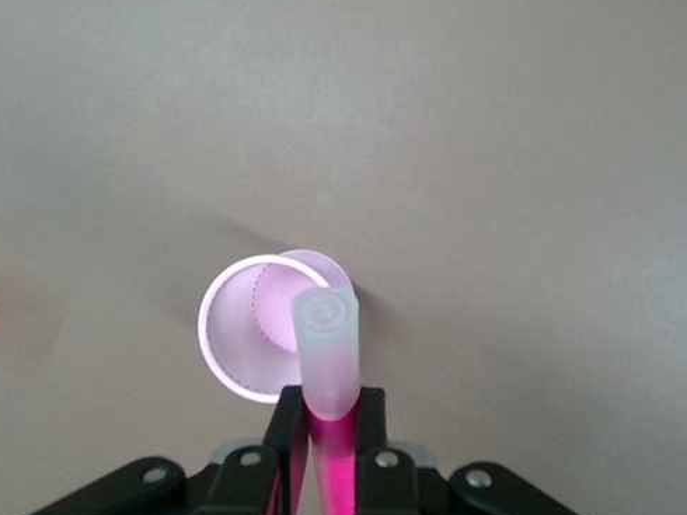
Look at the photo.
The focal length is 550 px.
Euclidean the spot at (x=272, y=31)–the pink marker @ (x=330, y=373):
34.1cm
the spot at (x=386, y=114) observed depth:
40.3cm
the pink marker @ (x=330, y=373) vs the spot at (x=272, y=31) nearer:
The pink marker @ (x=330, y=373)
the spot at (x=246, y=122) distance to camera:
41.6cm
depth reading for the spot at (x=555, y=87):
38.5cm
